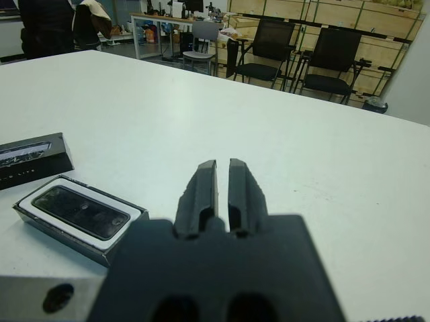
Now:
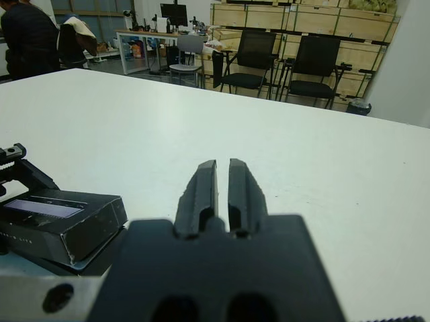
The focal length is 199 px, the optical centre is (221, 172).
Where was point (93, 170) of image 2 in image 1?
[111, 153]
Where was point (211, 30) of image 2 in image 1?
[228, 17]
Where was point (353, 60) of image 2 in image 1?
[372, 57]
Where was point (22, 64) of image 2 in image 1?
[37, 43]
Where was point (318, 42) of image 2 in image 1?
[337, 35]
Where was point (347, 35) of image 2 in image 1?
[368, 30]
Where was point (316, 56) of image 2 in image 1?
[335, 49]
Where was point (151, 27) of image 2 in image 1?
[166, 12]
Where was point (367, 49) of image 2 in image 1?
[389, 46]
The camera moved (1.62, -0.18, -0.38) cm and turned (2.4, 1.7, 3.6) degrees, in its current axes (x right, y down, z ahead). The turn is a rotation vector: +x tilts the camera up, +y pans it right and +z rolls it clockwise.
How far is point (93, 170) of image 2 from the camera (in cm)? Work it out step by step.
In image 1: (111, 153)
Lens distortion: small
Corrected for the turn = (111, 153) rotated by (-2.4, -1.7, -3.6) degrees = (103, 168)
Parallax in x = 103 - 93 = 10 px
Pixels from centre = 103 - 221 = -118 px
Depth = (focal length * move right - pixels from centre * move ahead) / parallax = (199 * 1.62 - (-118) * (-0.38)) / 10 = (322.38 - 44.84) / 10 = 277.54 / 10 = 27.8 cm
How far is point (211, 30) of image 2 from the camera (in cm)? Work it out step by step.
In image 1: (228, 17)
Lens distortion: small
Corrected for the turn = (228, 17) rotated by (-2.4, -1.7, -3.6) degrees = (213, 30)
Parallax in x = 213 - 211 = 2 px, too small to triangulate
Depth by eye: about 263.7 cm
